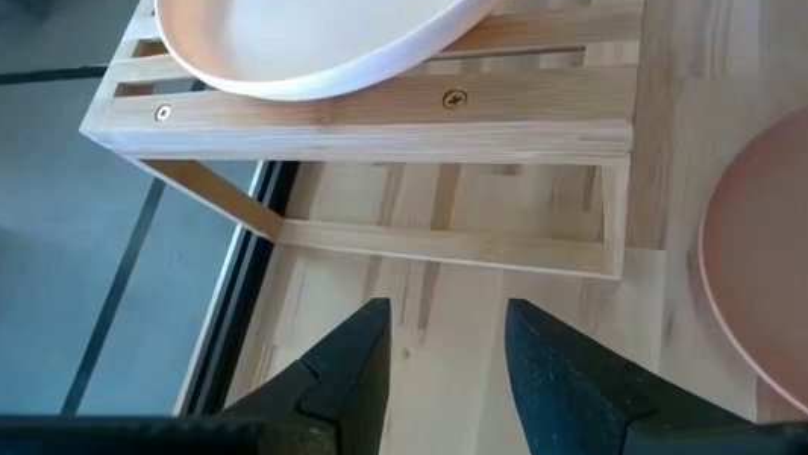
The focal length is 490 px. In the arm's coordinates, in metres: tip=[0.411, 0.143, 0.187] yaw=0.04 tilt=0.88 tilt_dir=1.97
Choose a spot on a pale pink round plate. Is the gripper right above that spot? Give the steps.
Pale pink round plate: at (795, 232)
Going straight down, the gripper lands at: (566, 412)
Gap right in the image ≈ 0.132 m
Gap up in the image ≈ 0.086 m
Image right, in the arm's axes = (cos(yaw), sin(yaw)) = (cos(0.04), sin(0.04)) = (0.999, 0.040)
Image up, in the arm's axes = (-sin(yaw), cos(yaw)) = (-0.040, 0.999)
Move = gap right × image right + gap up × image up = 0.132 × (0.999, 0.040) + 0.086 × (-0.040, 0.999) = (0.128, 0.091) m
Target = tip + move = (0.411, 0.143) + (0.128, 0.091) = (0.539, 0.234) m
Length of the move = √(0.128² + 0.091²) = 0.157 m
Lined up (within 0.02 m)? 0.157 ≥ 0.02, so no
